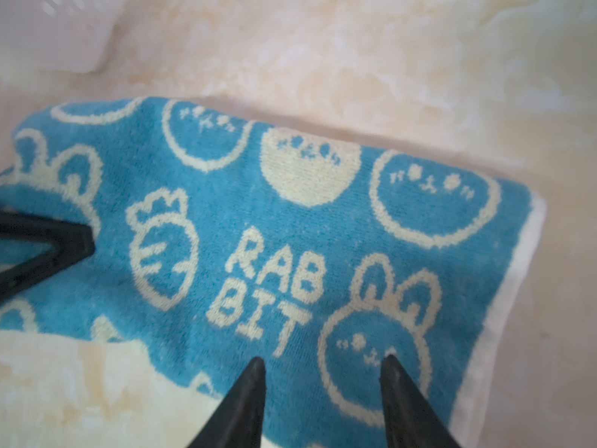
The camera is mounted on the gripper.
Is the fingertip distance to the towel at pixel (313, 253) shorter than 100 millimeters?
yes
